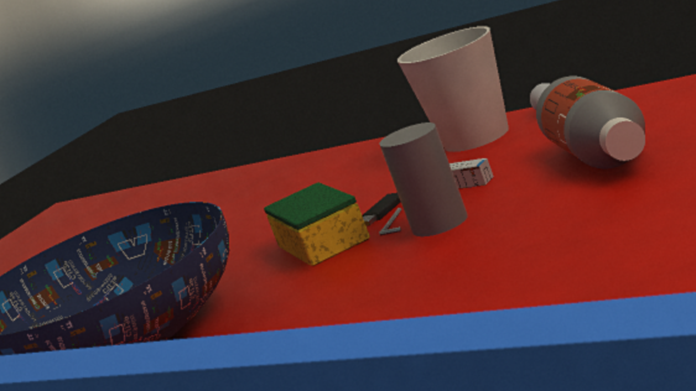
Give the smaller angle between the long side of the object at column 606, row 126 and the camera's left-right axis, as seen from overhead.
81 deg
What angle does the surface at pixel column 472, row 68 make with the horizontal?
82 deg
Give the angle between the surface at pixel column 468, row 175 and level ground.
90 deg
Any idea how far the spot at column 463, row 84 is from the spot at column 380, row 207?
151 mm
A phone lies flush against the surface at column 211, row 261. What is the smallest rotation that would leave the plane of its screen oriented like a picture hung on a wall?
12 deg
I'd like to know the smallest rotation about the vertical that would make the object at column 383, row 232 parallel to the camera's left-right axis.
69 deg
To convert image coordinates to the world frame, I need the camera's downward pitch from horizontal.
16 deg
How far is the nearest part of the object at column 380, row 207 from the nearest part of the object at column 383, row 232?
8 mm
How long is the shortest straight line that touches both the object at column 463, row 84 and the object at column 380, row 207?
104 mm
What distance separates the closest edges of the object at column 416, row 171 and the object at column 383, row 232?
11 mm
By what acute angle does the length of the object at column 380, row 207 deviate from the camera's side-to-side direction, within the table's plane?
56 deg
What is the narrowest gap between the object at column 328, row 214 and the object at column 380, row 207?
6 mm
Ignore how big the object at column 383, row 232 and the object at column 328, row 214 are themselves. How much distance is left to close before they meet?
8 mm
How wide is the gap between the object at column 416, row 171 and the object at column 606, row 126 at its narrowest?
89 mm
